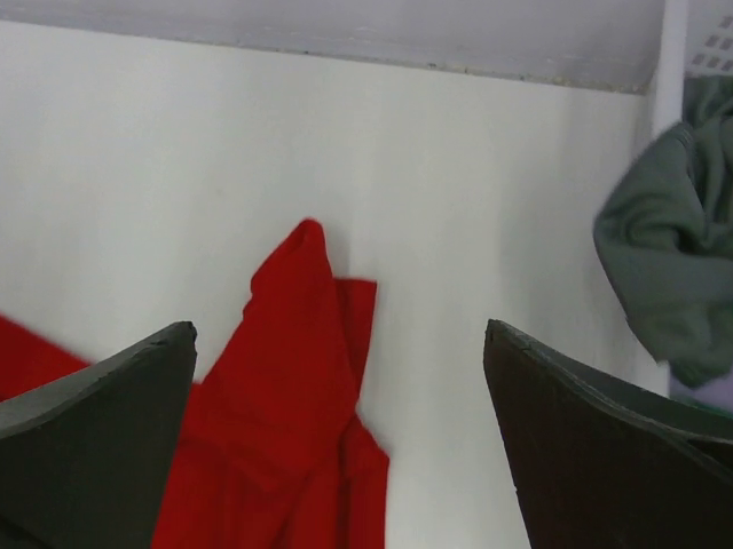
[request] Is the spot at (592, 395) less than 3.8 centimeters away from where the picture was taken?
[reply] No
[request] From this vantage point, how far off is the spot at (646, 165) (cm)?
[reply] Estimated at 24.7 centimeters.
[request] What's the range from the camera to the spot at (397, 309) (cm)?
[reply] That's 33.6 centimeters.
